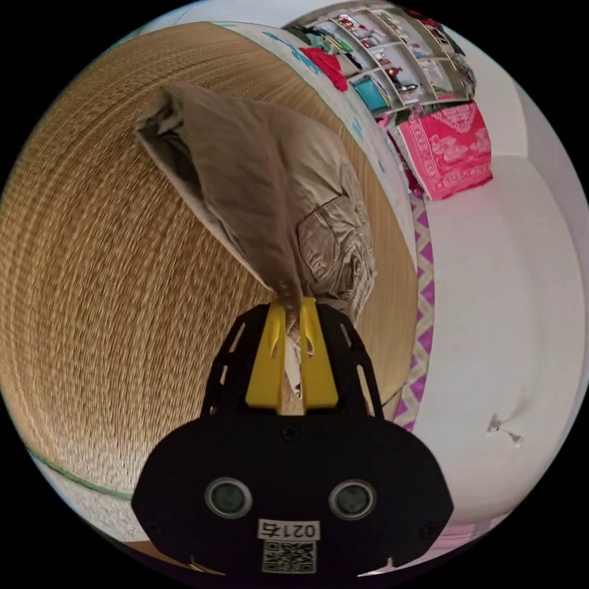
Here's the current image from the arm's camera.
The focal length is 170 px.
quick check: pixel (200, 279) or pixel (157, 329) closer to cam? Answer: pixel (157, 329)
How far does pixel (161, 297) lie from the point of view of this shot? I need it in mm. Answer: 247
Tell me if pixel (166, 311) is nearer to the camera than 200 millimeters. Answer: no
